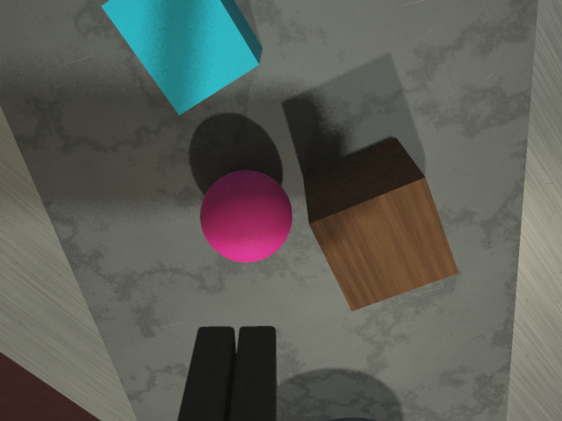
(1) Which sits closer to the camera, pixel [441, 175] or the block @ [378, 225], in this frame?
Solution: the block @ [378, 225]
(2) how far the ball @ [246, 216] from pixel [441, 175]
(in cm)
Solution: 10.3 cm
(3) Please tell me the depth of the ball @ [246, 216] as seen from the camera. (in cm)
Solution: 19.7 cm
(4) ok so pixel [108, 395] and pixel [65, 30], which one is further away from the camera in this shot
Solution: pixel [108, 395]
